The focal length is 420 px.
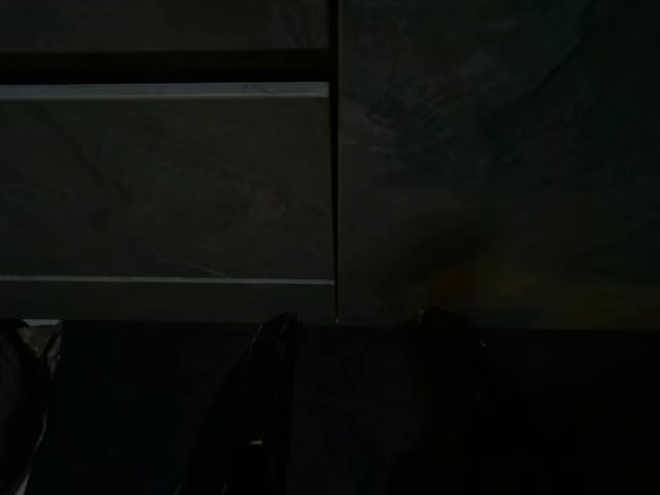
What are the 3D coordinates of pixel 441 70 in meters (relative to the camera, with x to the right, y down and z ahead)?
(0.036, -0.059, 0.139)

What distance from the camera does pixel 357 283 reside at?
361mm

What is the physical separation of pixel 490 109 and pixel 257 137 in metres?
0.093

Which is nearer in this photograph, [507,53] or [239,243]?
[507,53]

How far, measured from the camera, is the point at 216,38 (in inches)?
5.23

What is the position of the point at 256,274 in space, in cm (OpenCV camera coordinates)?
(-6.5, 2.3, 34.6)

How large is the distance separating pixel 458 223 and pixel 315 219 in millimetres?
83

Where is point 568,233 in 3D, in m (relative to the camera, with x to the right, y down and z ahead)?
(0.139, -0.008, 0.246)

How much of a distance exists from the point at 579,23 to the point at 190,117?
0.449 feet

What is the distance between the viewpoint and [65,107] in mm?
164

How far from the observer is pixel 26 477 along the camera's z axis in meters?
0.561

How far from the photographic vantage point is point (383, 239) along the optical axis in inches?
10.43

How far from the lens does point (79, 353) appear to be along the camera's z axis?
61.8 centimetres

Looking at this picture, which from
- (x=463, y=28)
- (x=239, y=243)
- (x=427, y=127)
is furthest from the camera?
(x=239, y=243)

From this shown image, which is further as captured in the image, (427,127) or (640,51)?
(427,127)

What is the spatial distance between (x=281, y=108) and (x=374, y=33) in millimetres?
47

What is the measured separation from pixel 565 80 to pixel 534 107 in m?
0.014

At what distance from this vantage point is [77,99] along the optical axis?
16.0 cm

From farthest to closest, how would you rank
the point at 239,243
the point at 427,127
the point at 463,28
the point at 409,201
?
the point at 239,243
the point at 409,201
the point at 427,127
the point at 463,28

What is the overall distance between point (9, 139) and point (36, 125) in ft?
0.069

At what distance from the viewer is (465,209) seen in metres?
0.223

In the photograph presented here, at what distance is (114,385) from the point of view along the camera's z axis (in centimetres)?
60.2

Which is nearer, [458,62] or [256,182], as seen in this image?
[458,62]
